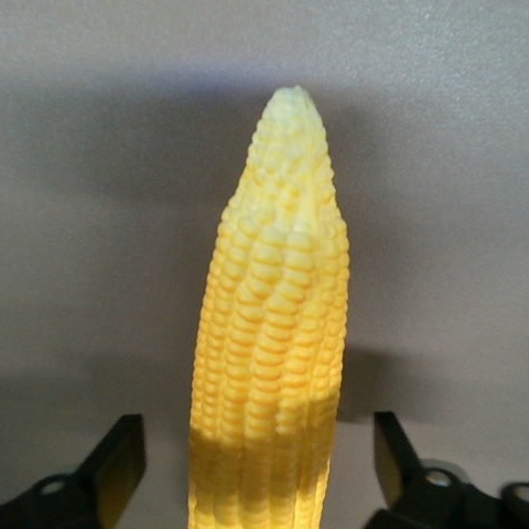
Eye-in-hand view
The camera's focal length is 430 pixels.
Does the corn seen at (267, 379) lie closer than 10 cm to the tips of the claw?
yes
